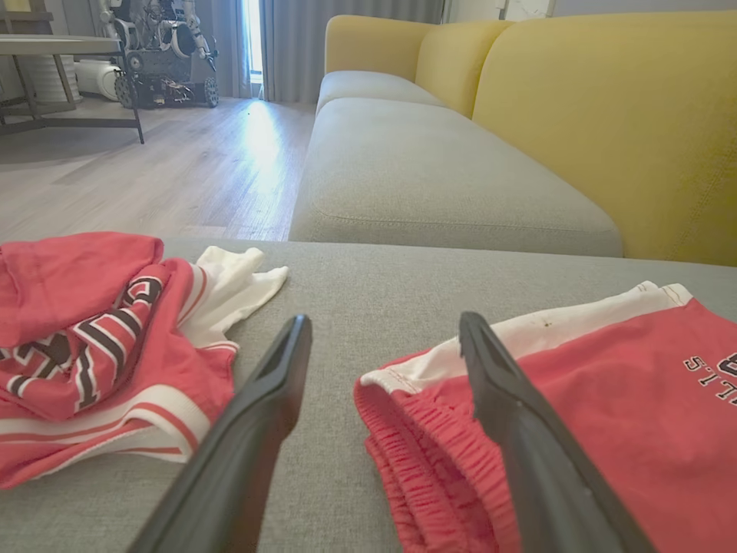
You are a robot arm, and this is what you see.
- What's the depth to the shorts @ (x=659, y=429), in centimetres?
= 18
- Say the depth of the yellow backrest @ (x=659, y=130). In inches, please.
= 24
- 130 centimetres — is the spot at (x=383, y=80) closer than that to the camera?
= no
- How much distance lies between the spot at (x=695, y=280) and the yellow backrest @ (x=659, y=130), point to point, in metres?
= 0.37
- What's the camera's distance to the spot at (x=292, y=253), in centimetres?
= 38
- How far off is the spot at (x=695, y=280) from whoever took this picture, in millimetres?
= 381
